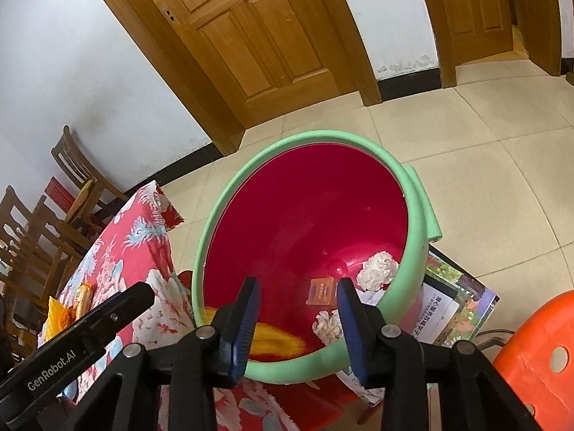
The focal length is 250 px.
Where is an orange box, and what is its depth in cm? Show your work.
Position in the image: (322, 292)
Edge pixels: (321, 306), (322, 278)
Size in the image = sqrt((322 - 321)^2 + (306 - 278)^2) = 28 px
Actual size: about 4.6 cm
Distance from the camera = focal length * actual size / size in the image = 250 * 4.6 / 28 = 41.1 cm
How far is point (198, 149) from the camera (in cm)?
147.8
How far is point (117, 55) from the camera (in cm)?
89.4
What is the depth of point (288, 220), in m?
0.360
